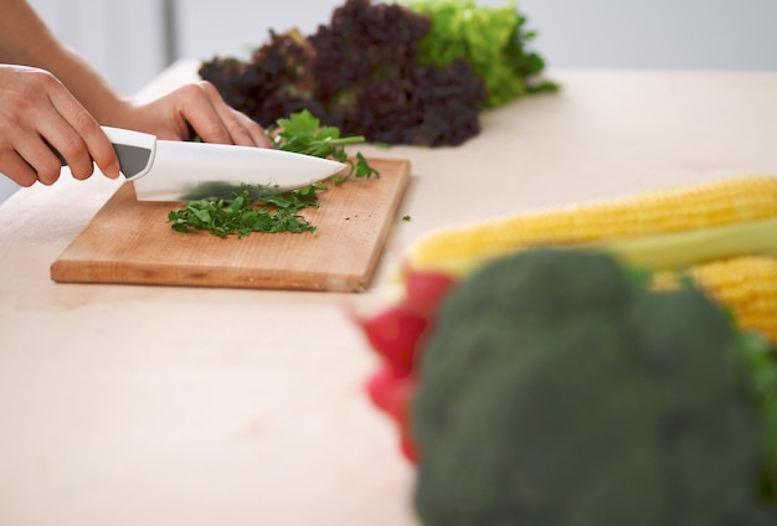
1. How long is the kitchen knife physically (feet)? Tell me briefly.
Best guess, 1.0 ft.
